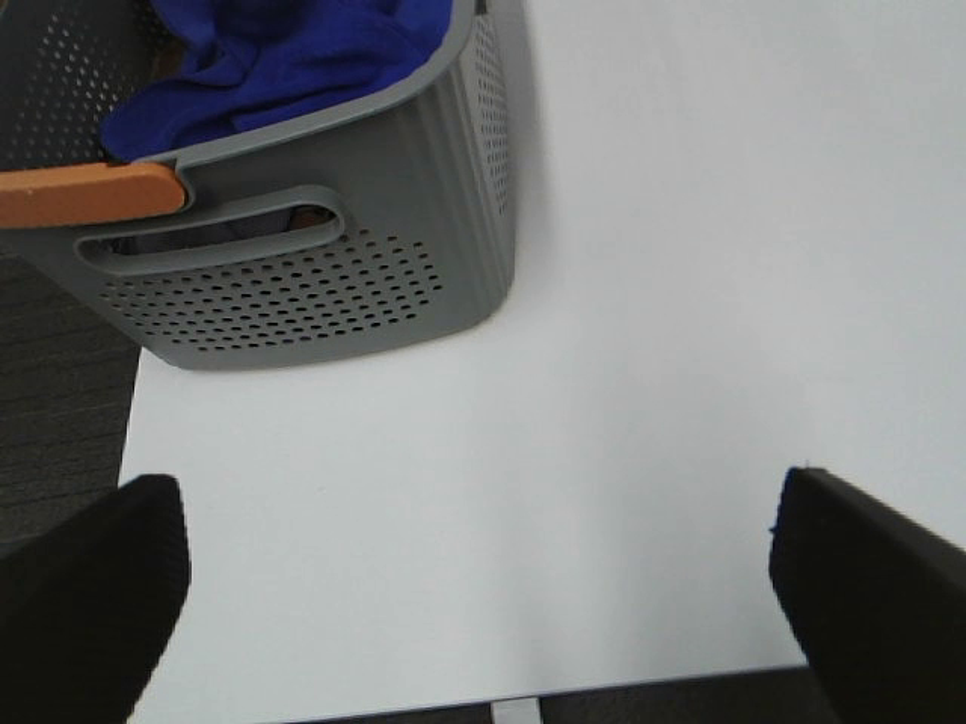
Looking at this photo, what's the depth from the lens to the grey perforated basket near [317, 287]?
~37.1 cm
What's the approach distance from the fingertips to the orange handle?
~18.8 cm
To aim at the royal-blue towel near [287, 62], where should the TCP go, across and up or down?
left 11.7 cm / up 6.2 cm
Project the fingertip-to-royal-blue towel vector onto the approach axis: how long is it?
~40.7 cm
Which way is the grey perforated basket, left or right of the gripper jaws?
left
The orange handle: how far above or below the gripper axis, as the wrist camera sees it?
up 1.9 cm
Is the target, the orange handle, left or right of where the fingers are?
left
